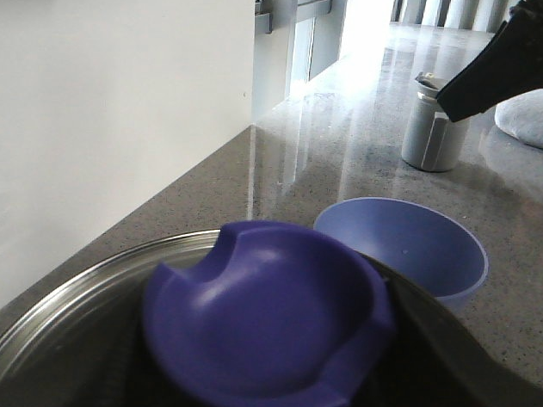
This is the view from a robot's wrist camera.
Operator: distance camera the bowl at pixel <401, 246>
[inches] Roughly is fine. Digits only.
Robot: 18
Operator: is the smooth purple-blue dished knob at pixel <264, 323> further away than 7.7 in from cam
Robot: Nope.
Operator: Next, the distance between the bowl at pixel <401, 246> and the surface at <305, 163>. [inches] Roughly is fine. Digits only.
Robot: 9
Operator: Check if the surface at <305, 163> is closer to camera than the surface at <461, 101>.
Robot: Nope.
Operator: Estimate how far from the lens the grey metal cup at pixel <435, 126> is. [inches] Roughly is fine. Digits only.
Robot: 24
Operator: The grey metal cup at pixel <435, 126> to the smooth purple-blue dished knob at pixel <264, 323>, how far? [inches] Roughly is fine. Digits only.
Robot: 23
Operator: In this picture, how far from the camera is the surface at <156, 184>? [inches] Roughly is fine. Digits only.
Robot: 21
